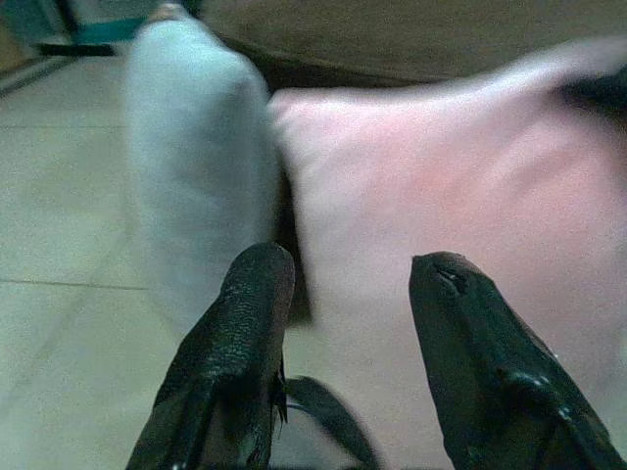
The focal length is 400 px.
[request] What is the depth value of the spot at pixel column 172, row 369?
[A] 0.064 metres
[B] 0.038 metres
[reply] A
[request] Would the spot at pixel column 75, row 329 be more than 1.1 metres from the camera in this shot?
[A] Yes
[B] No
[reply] B
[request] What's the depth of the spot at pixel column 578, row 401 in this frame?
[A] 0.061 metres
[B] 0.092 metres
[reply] A
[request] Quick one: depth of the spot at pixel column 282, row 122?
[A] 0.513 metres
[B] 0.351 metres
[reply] B
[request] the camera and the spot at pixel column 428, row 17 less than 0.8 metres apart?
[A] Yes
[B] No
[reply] A
